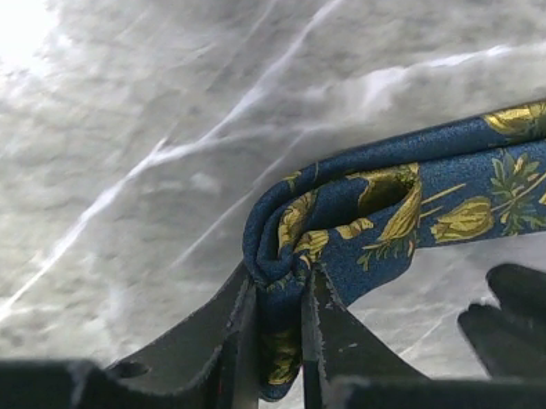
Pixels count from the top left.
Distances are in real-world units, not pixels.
straight-line distance the spot at pixel (255, 160) to the spot at pixel (209, 174) ... 0.014 metres.
camera range to the spot at pixel (183, 297) ... 0.178 metres.
the spot at pixel (346, 315) depth (from camera) ... 0.102 metres.
distance from camera to the spot at pixel (209, 174) ... 0.156 metres.
